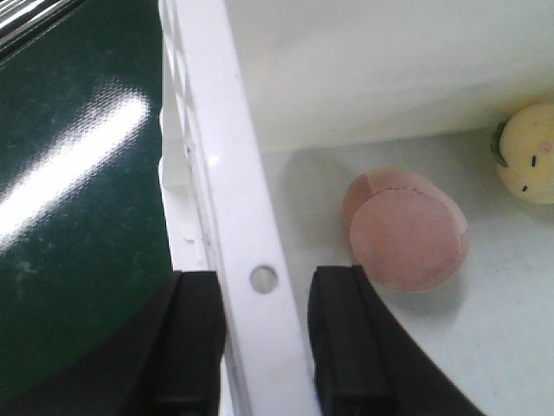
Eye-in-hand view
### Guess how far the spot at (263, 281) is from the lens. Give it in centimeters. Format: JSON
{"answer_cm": 9}

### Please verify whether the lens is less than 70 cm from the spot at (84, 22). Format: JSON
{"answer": true}

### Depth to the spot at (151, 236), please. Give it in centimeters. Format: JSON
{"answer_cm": 37}

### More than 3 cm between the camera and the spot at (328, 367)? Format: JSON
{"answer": true}

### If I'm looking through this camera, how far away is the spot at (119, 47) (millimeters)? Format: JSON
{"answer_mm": 435}

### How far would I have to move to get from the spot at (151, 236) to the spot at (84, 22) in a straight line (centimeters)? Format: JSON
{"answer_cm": 24}

